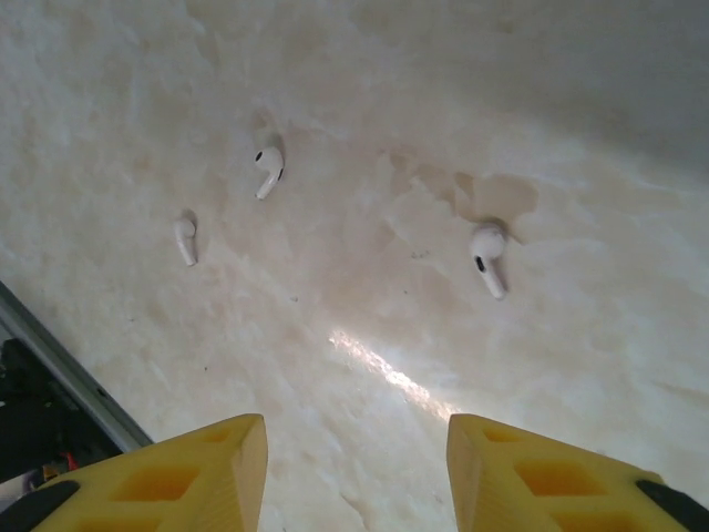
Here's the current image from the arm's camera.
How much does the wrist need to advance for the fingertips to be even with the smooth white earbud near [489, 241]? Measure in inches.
4.6 inches.
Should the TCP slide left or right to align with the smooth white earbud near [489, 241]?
Right.
